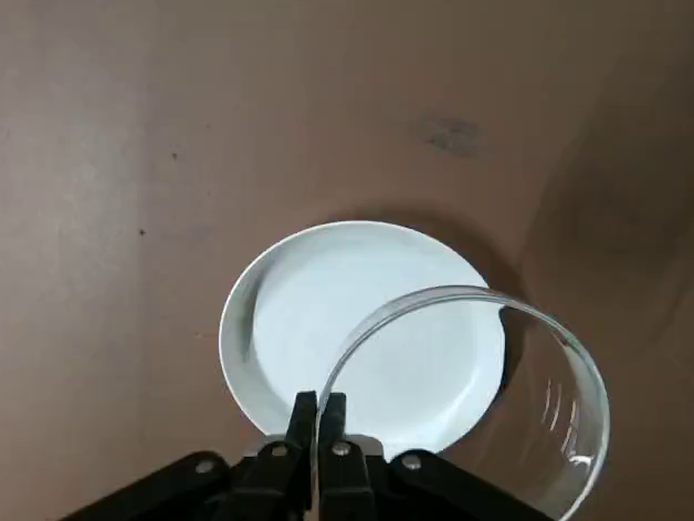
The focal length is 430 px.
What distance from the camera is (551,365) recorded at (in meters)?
0.288

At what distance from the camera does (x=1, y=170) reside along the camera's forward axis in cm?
26.9

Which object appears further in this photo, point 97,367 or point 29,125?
point 97,367

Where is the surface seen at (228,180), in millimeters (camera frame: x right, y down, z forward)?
(-72, -48, 260)

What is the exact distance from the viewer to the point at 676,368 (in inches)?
11.08

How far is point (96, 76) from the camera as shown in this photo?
24.5 cm

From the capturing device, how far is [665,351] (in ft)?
0.911

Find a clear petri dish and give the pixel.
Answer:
[593, 393]

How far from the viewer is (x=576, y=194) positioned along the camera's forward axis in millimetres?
248

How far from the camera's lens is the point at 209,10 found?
229mm

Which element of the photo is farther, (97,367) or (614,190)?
(97,367)

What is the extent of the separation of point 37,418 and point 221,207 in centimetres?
24.3

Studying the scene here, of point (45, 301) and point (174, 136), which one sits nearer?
point (174, 136)

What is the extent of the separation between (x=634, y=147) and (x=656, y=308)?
104 mm

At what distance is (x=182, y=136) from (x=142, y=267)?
93 millimetres

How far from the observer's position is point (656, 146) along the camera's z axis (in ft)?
0.772

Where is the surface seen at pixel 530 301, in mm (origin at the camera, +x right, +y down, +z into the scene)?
(118, 26, 274)

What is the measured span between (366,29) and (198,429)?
0.992 ft
